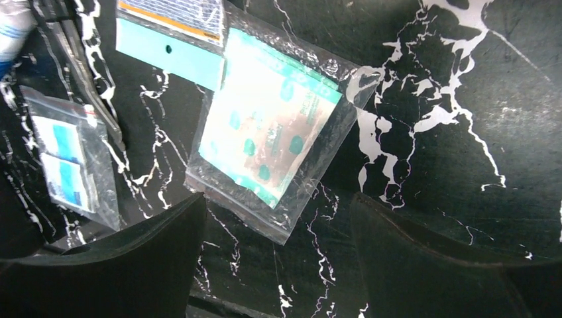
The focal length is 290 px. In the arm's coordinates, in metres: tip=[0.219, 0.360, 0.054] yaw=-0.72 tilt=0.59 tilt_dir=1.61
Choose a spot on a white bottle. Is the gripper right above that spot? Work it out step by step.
White bottle: pixel (18, 22)
Where the gripper would land: (300, 171)
Error right in the image ≈ -0.204 m
Error up in the image ≈ 0.083 m
Image right, in the arm's axes = (cos(yaw), sin(yaw)) = (cos(-0.72), sin(-0.72)) = (0.752, -0.659)
Image up, in the arm's axes = (-sin(yaw), cos(yaw)) = (0.659, 0.752)
Move = error right × image right + error up × image up = -0.204 × (0.752, -0.659) + 0.083 × (0.659, 0.752) = (-0.099, 0.197) m
New position = tip + move = (0.219, 0.360) + (-0.099, 0.197) = (0.120, 0.557) m
Length of the move = √((-0.099)² + 0.197²) = 0.220 m
Lined up (within 0.02 m)? 0.220 ≥ 0.02, so no
